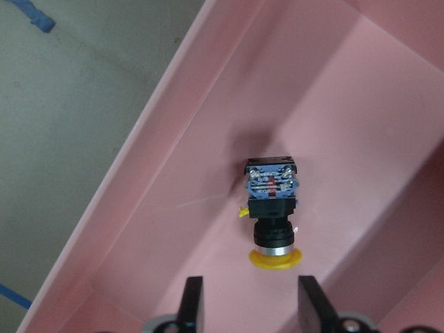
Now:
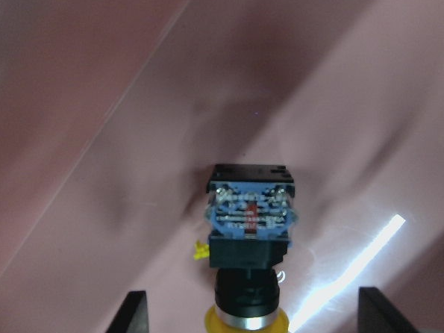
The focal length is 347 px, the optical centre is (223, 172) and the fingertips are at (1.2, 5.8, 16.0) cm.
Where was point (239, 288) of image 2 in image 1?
[268, 230]
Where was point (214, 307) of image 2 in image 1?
[254, 249]
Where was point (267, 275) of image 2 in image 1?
[284, 221]
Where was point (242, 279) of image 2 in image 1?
[270, 225]
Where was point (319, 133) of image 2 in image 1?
[310, 135]
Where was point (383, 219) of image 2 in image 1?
[359, 186]
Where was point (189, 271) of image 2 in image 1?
[236, 230]
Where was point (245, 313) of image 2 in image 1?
[273, 245]
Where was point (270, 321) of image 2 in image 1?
[289, 250]
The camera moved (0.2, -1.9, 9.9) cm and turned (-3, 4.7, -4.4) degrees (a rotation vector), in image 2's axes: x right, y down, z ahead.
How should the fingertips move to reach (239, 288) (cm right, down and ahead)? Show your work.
Match in image 1: (268, 230)
Lens distortion: small
Corrected for the turn = (268, 230) rotated by (3, -4.7, 4.4) degrees = (235, 213)
Parallax in y = 213 − 288 = -75 px
Pixels from centre = 213 − 172 = 41 px
Depth = (focal length × move down − pixels from centre × move ahead) / parallax = (347 × (-1.9) − 41 × 9.9) / (-75) = (-659.3 − 405.9) / (-75) = -1065.2 / (-75) = 14.2 cm
Right of the camera = (x − centre x) × depth / focal length = (239 − 223) × 14.2 / 347 = 0.7 cm
Down from the camera = (y − centre y) × depth / focal length = (288 − 172) × 14.2 / 347 = 4.7 cm
Offset = (right, down, depth) − fingertips = (0.7, 4.7, 14.2) − (1.2, 5.8, 16.0) = (-0.5, -1.1, -1.8) cm
Would the fingertips close on that exact spot? maybe
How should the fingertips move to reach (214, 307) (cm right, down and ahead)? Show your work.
Match in image 1: (254, 249)
Lens distortion: small
Corrected for the turn = (254, 249) rotated by (3, -4.7, 4.4) degrees = (220, 231)
Parallax in y = 231 − 307 = -76 px
Pixels from centre = 231 − 172 = 59 px
Depth = (focal length × move down − pixels from centre × move ahead) / parallax = (347 × (-1.9) − 59 × 9.9) / (-76) = (-659.3 − 584.1) / (-76) = -1243.4 / (-76) = 16.4 cm
Right of the camera = (x − centre x) × depth / focal length = (214 − 223) × 16.4 / 347 = -0.4 cm
Down from the camera = (y − centre y) × depth / focal length = (307 − 172) × 16.4 / 347 = 6.4 cm
Offset = (right, down, depth) − fingertips = (-0.4, 6.4, 16.4) − (1.2, 5.8, 16.0) = (-1.6, 0.6, 0.4) cm
Would the fingertips close on that exact spot? yes
